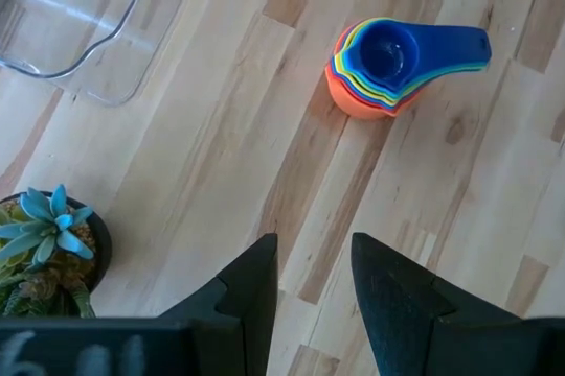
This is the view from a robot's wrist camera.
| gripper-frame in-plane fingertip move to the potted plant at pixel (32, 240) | left by 19 centimeters / down by 6 centimeters |
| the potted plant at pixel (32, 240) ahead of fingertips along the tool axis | 11 centimeters |
